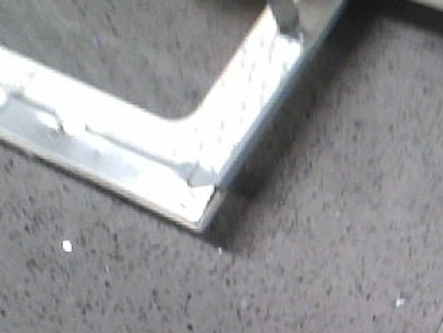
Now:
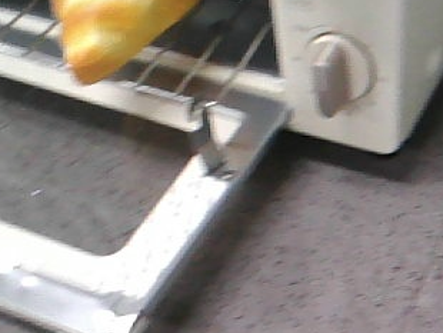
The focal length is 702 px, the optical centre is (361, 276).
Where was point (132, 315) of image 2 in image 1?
[207, 187]
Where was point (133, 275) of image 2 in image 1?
[208, 144]
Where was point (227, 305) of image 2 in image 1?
[302, 181]
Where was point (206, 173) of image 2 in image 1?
[280, 31]
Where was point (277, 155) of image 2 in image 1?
[354, 13]
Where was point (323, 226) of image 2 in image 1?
[405, 100]
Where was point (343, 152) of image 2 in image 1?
[430, 14]
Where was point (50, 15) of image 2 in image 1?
out of view
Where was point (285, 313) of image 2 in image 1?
[362, 195]
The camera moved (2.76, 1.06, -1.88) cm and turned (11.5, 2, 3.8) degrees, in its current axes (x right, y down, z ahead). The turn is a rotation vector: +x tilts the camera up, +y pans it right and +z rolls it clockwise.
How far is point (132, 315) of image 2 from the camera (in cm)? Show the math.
Match in image 1: (207, 187)
Lens distortion: small
Corrected for the turn = (207, 187) rotated by (-11.5, -2, -3.8) degrees = (181, 340)
Parallax in x = 181 - 132 = 49 px
Pixels from centre = 181 - 361 = -180 px
Depth = (focal length * move right - pixels from centre * move ahead) / parallax = (702 * 2.76 - (-180) * (-1.88)) / 49 = (1937.52 - 338.4) / 49 = 1599.12 / 49 = 32.6 cm
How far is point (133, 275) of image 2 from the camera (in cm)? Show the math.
Match in image 1: (208, 144)
Lens distortion: small
Corrected for the turn = (208, 144) rotated by (-11.5, -2, -3.8) degrees = (181, 297)
Parallax in x = 181 - 133 = 48 px
Pixels from centre = 181 - 361 = -180 px
Depth = (focal length * move right - pixels from centre * move ahead) / parallax = (702 * 2.76 - (-180) * (-1.88)) / 48 = (1937.52 - 338.4) / 48 = 1599.12 / 48 = 33.3 cm
